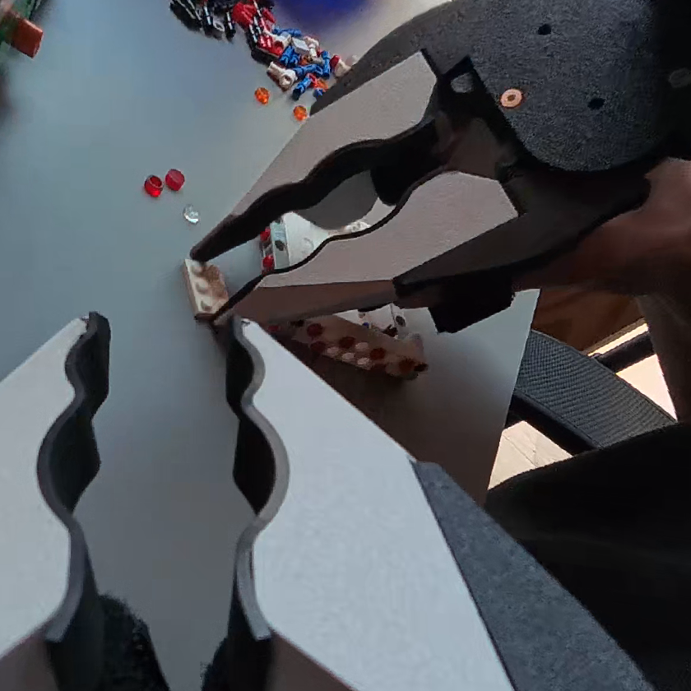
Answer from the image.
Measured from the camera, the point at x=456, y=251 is 22 centimeters away.
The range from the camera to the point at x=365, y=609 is 7 centimeters.
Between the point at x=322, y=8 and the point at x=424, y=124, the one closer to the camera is the point at x=424, y=124.
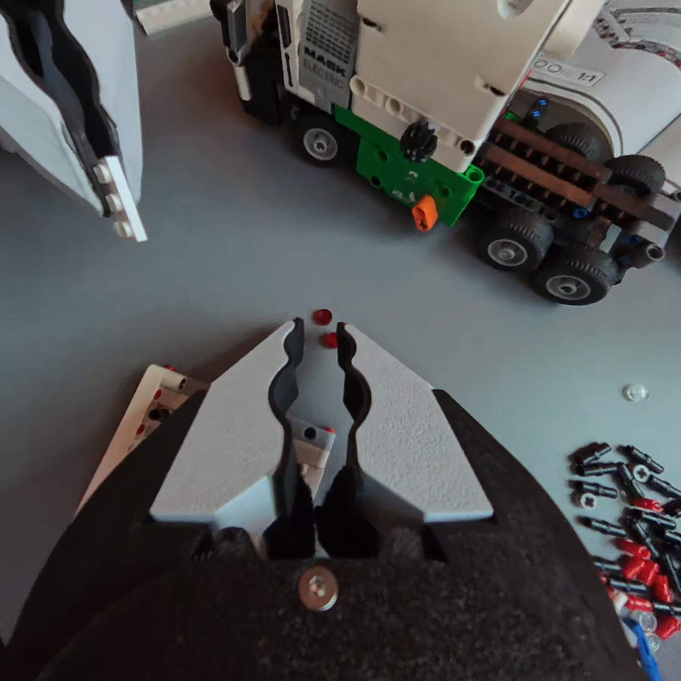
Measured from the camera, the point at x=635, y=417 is 17 centimeters away.
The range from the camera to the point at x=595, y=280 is 15 centimeters.
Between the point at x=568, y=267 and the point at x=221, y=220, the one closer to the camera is the point at x=568, y=267.
